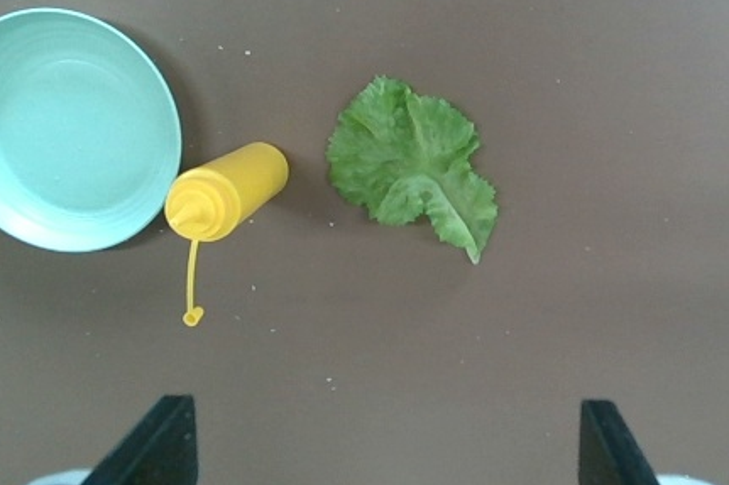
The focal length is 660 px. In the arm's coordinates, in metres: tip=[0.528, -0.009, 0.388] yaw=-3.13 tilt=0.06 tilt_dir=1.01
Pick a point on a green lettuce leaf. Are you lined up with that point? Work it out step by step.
Green lettuce leaf: at (401, 147)
Where the gripper would land: (435, 171)
Error right in the picture ≈ -0.027 m
Error up in the picture ≈ 0.019 m
Picture right, in the arm's axes = (cos(yaw), sin(yaw)) = (cos(-3.13), sin(-3.13)) = (-1.000, -0.012)
Picture up, in the arm's axes = (-sin(yaw), cos(yaw)) = (0.012, -1.000)
Move = error right * picture right + error up * picture up = -0.027 * (-1.000, -0.012) + 0.019 * (0.012, -1.000) = (0.027, -0.019) m
New position = tip + move = (0.528, -0.009) + (0.027, -0.019) = (0.555, -0.028) m
Length of the move = sqrt(0.027^2 + (-0.019)^2) = 0.033 m
Lined up (within 0.02 m)? 0.033 >= 0.02, so no
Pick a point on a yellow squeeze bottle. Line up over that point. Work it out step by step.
Yellow squeeze bottle: at (217, 195)
Where the gripper would land: (435, 171)
Error right in the picture ≈ -0.131 m
Error up in the picture ≈ 0.009 m, ignoring height (the point only appears below the landing spot because of the viewpoint)
Picture right, in the arm's axes = (cos(yaw), sin(yaw)) = (cos(-3.13), sin(-3.13)) = (-1.000, -0.012)
Picture up, in the arm's axes = (-sin(yaw), cos(yaw)) = (0.012, -1.000)
Move = error right * picture right + error up * picture up = -0.131 * (-1.000, -0.012) + 0.009 * (0.012, -1.000) = (0.131, -0.007) m
New position = tip + move = (0.528, -0.009) + (0.131, -0.007) = (0.659, -0.016) m
Length of the move = sqrt(0.131^2 + (-0.007)^2) = 0.131 m
Lined up before moving (within 0.02 m)? 0.131 >= 0.02, so no
